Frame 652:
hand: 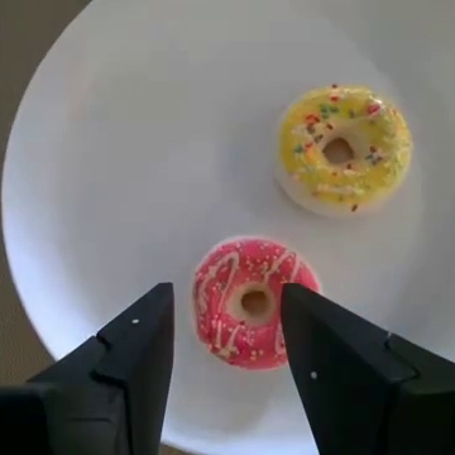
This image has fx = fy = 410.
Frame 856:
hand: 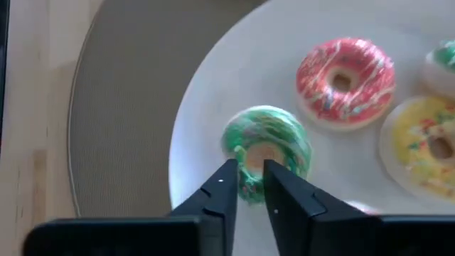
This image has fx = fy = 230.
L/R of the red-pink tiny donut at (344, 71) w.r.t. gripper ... right
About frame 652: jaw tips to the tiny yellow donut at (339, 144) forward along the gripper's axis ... 5.2 cm
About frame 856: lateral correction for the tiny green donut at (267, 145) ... 0.7 cm right
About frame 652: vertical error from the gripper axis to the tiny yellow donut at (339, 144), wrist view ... 3.2 cm up
